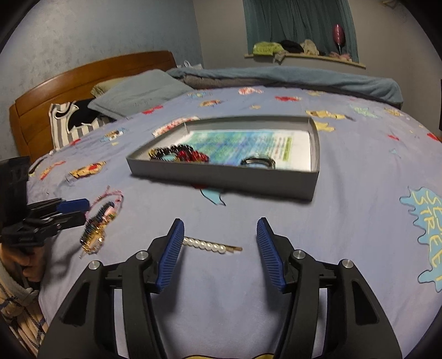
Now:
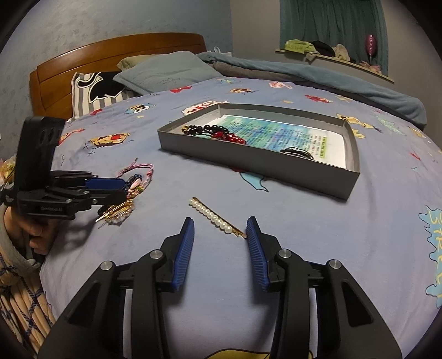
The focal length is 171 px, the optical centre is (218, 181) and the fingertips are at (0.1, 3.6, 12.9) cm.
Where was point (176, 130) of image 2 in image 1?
[143, 155]
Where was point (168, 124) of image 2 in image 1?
[137, 151]
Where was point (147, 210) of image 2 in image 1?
[119, 235]
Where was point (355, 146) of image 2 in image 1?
[317, 143]
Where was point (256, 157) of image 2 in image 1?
[215, 173]
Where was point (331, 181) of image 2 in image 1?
[291, 184]
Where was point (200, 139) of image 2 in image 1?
[164, 162]
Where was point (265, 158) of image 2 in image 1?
[224, 172]
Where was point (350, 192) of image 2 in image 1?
[313, 191]
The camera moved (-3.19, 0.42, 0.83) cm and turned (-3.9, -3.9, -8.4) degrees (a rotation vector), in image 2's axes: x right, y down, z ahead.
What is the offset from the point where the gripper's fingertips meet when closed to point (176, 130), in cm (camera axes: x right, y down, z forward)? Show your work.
Same point in image 1: (143, 155)
Lens distortion: too large to triangulate
Estimated depth ≈ 30.2 cm
Right of the camera ≈ -8.0 cm
Down from the camera ≈ -9.5 cm
Offset = (right, down, depth) − fingertips = (-8.0, -9.5, 30.2) − (0.1, 3.6, 12.9) = (-8.1, -13.1, 17.3) cm
Between the fingers? no
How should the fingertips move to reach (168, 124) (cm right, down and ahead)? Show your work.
Same point in image 1: (137, 151)
Lens distortion: too large to triangulate
Estimated depth ≈ 28.6 cm
Right of the camera ≈ -9.0 cm
Down from the camera ≈ -10.2 cm
Offset = (right, down, depth) − fingertips = (-9.0, -10.2, 28.6) − (0.1, 3.6, 12.9) = (-9.1, -13.8, 15.7) cm
Between the fingers? no
